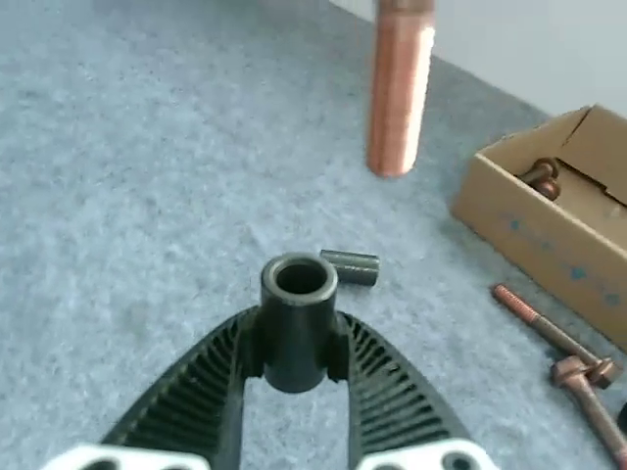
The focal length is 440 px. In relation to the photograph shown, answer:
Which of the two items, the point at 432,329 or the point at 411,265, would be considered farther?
the point at 411,265

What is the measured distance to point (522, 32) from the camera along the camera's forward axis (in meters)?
0.443

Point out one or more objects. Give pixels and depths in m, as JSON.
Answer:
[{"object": "black sleeve", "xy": [300, 311], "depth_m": 0.097}]

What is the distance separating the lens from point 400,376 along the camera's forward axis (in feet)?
0.315

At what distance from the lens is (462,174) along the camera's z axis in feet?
1.176

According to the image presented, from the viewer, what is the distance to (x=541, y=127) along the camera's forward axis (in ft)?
1.078

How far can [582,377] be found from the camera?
222mm

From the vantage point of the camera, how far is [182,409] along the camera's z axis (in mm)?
83

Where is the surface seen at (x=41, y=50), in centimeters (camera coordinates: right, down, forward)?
(-26.8, -17.5, 41.7)

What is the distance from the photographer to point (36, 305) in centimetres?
22.8

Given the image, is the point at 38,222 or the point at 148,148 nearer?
the point at 38,222

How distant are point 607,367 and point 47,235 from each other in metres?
0.316

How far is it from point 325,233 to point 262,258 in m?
0.047

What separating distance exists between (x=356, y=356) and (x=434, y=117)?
1.176ft

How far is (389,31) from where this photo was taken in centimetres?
7.0

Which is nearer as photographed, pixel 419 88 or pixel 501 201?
pixel 419 88

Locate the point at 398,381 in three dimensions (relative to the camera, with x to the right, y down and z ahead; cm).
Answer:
(1.6, 3.1, 9.4)

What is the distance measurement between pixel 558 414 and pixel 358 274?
12.3 centimetres
